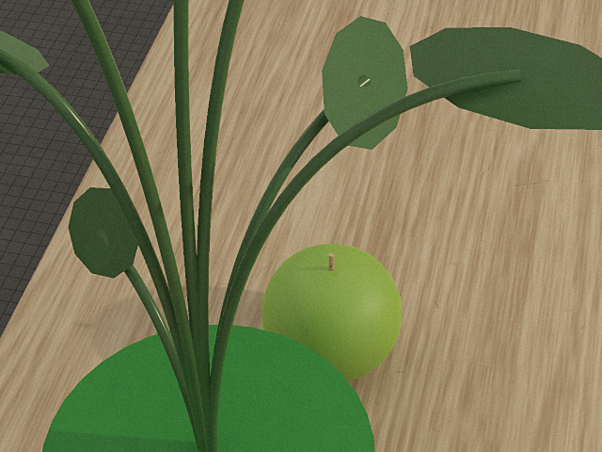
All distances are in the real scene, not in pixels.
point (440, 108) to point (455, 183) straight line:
7 cm
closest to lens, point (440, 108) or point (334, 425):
Point (334, 425)
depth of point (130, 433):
46 cm
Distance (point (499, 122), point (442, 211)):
8 cm
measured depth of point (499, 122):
75 cm
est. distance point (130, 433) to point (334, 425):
8 cm
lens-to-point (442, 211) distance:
70 cm
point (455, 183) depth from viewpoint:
71 cm
